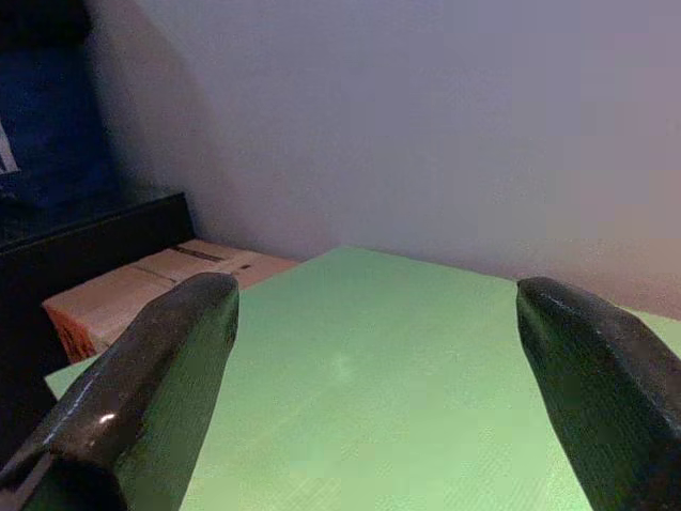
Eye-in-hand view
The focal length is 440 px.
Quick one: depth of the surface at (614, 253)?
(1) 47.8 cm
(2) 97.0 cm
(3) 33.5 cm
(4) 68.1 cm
(1) 47.8 cm
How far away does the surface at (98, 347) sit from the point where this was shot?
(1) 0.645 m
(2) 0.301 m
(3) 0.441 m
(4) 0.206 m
(1) 0.645 m
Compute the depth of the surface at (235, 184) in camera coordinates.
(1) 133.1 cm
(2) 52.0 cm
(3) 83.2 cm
(3) 83.2 cm
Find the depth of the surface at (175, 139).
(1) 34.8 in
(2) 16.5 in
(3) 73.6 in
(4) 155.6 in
(1) 34.8 in
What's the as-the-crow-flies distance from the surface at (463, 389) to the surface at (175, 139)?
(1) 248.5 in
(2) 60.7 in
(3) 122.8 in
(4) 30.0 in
(4) 30.0 in
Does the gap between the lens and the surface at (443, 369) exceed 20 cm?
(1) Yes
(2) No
(1) Yes
